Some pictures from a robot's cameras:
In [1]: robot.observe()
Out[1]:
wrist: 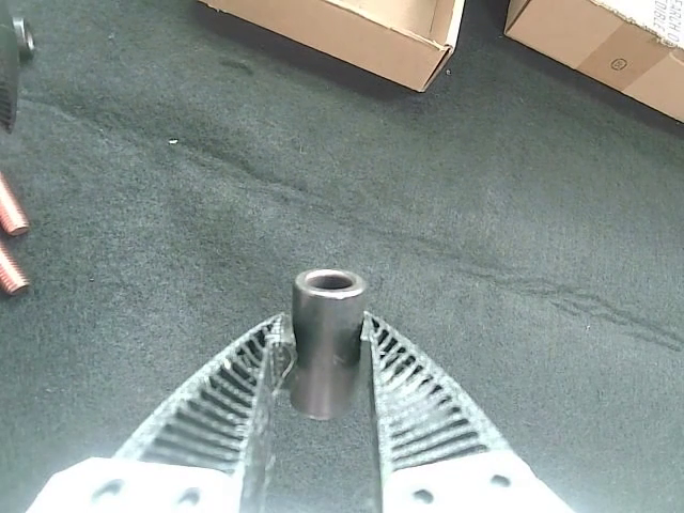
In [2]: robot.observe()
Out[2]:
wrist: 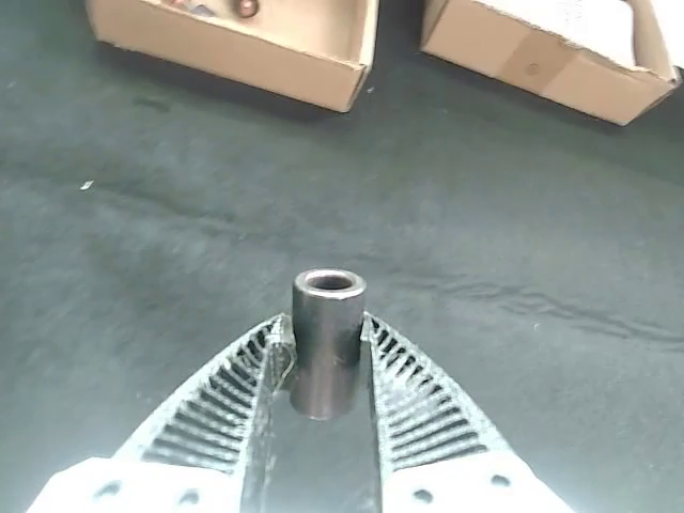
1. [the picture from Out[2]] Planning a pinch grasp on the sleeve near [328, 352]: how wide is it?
about 1.6 cm
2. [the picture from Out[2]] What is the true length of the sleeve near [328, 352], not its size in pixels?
about 4.0 cm
